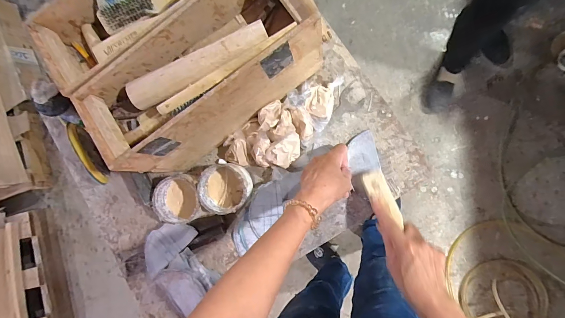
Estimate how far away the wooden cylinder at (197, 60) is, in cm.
37.9
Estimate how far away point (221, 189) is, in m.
0.461
